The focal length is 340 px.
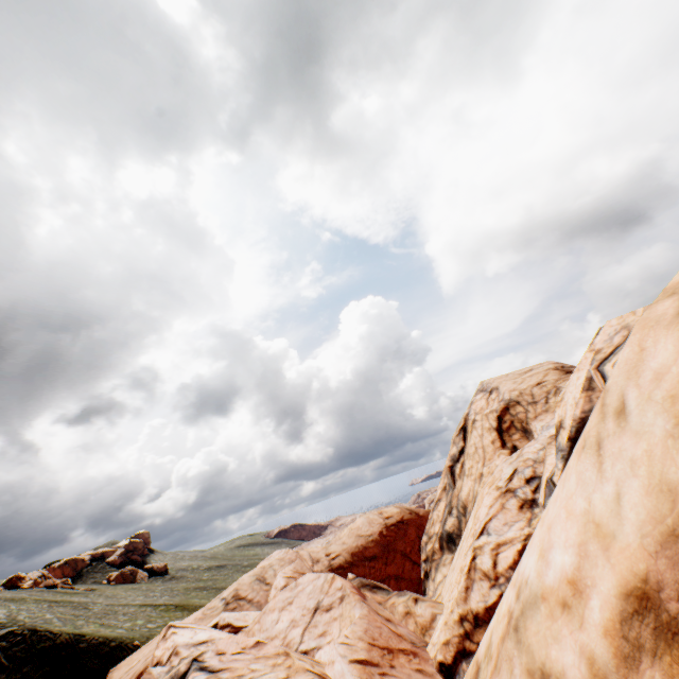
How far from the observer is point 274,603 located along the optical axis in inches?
601

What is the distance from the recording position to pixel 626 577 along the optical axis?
109 centimetres

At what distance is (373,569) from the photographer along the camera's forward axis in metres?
23.6

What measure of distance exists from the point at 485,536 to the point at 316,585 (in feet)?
26.6

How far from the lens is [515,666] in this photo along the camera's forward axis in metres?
1.60

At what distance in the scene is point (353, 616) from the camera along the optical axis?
487 inches

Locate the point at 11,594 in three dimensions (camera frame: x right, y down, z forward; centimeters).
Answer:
(-5459, 4242, 5644)

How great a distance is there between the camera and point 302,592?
14992 mm

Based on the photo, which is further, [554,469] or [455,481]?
[455,481]

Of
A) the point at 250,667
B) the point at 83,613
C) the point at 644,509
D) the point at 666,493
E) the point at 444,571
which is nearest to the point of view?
the point at 666,493

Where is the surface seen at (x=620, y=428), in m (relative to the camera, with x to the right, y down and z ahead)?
(1.10, 0.35, 1.34)

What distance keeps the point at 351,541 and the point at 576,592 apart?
2808 cm

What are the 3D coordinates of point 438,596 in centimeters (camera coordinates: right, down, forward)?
(498, 1291, 1703)

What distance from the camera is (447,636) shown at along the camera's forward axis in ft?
34.4

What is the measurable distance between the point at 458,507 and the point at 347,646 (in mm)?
9962

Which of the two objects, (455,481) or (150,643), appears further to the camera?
(150,643)

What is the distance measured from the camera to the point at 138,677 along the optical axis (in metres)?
18.7

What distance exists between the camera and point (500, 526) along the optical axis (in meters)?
11.5

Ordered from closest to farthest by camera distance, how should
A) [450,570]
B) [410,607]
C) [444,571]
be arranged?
1. [410,607]
2. [450,570]
3. [444,571]

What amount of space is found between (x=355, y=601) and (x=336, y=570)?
12.1 m

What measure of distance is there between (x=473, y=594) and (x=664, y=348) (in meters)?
12.4

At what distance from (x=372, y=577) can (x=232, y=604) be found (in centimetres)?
935

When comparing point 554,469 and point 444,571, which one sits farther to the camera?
point 444,571
